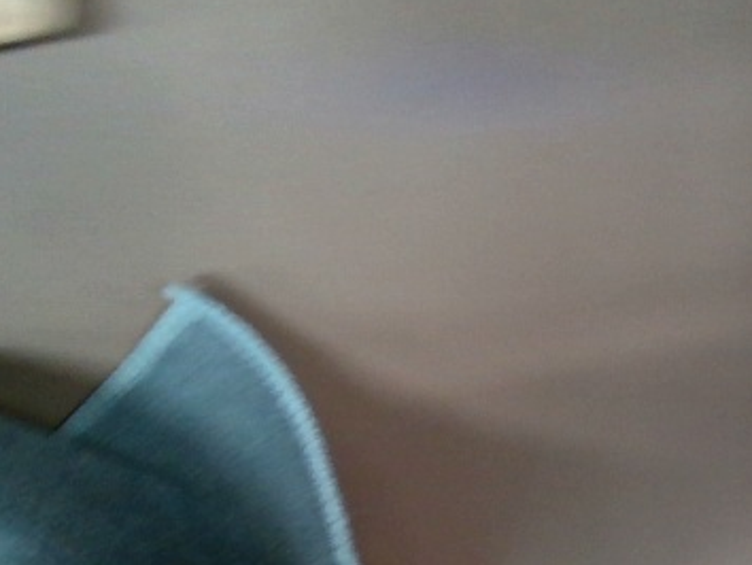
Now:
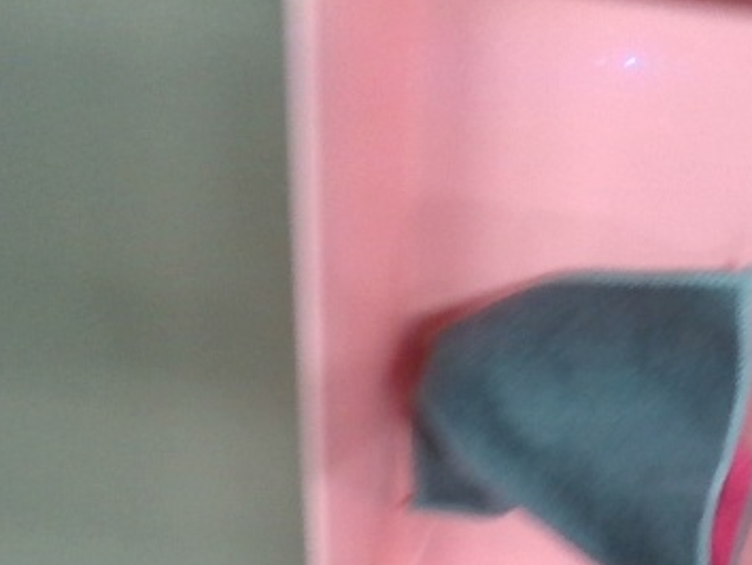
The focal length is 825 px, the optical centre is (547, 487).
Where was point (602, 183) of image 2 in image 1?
out of view
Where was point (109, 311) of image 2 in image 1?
[633, 523]
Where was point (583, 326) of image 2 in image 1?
out of view
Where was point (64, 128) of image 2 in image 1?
[569, 294]
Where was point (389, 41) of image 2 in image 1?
out of view
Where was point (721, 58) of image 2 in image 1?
out of view
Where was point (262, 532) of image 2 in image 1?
out of view
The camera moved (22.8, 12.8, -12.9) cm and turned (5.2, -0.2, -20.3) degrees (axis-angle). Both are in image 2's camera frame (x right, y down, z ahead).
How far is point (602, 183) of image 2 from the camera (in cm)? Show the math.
Same point in image 1: out of view, so can't triangulate
Depth ≈ 34.1 cm
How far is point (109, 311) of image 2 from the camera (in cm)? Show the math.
Same point in image 1: (633, 523)
Lens distortion: small
Corrected for the turn = (633, 523) rotated by (-5.2, 0.2, 20.3) degrees = (605, 625)
Shift in x = 605 - 109 = 496 px
Pixels from centre = 605 - 547 = 58 px
Depth = (focal length × move right - pixels from centre × move ahead) / shift = (825 × 22.8 - 58 × (-12.9)) / 496 = (18810 - (-748.2)) / 496 = 19558.2 / 496 = 39.4 cm
